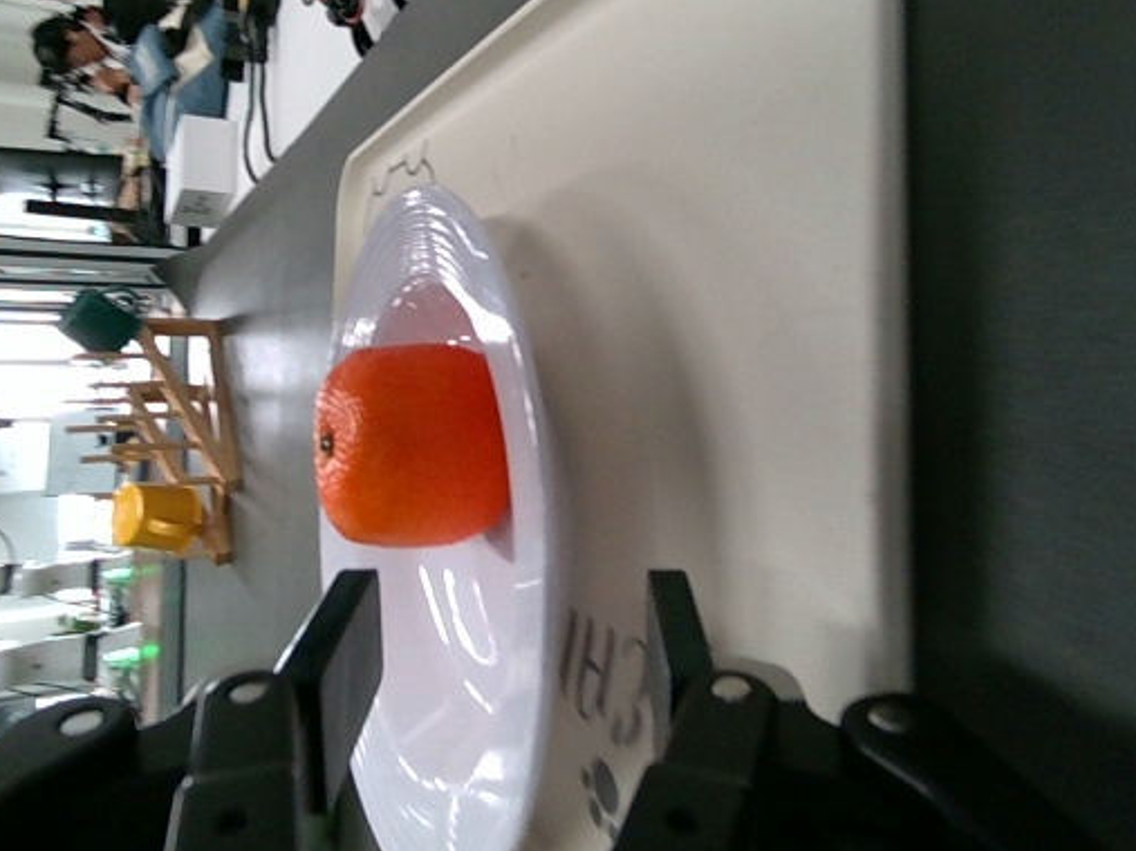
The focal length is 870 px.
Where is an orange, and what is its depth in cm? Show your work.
Pixel: (411, 453)
Edges: (402, 345), (416, 546)
Size in the image = √((416 − 402)² + (546 − 345)²) = 201 px
Actual size ≈ 6.2 cm
Depth = focal length × actual size / size in the image = 870 × 6.2 / 201 = 26.8 cm
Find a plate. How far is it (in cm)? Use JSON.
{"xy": [455, 733], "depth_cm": 27.9}
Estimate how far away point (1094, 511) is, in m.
0.125
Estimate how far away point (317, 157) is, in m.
0.609
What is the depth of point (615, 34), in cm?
24.2
